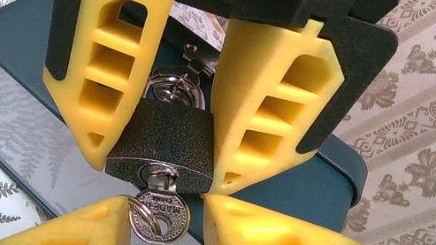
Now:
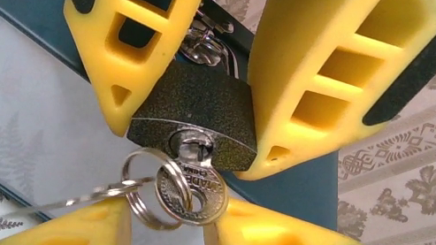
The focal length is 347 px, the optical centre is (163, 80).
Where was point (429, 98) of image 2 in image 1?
[420, 82]
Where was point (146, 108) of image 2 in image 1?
moved
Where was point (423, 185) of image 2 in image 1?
[422, 168]
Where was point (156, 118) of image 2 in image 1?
moved
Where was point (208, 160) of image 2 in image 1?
moved
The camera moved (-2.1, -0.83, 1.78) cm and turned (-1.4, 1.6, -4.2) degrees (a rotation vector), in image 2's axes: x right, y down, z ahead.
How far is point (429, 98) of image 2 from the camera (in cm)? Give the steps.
Match in image 1: (420, 82)
Lens distortion: too large to triangulate
Estimated depth ≈ 48.3 cm
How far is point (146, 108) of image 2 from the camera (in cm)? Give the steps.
Match in image 1: it moved, so can't triangulate
Estimated depth ≈ 8.4 cm
